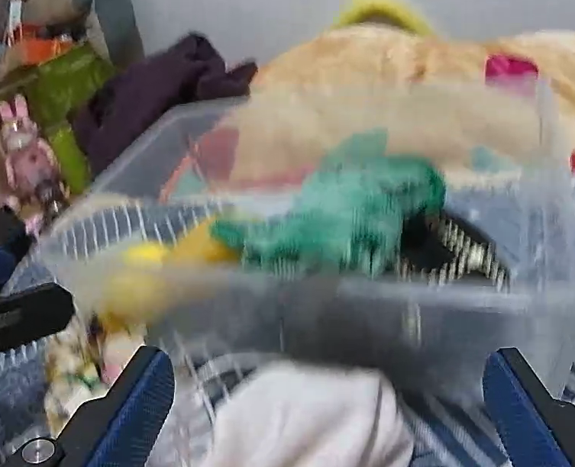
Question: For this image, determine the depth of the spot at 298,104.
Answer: 0.287 m

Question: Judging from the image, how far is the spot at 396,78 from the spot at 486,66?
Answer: 0.138 m

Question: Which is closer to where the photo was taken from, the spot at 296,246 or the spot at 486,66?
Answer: the spot at 296,246

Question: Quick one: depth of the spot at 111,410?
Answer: 0.086 m

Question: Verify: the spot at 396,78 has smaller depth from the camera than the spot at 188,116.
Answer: no

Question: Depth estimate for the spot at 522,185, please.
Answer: 0.258 m

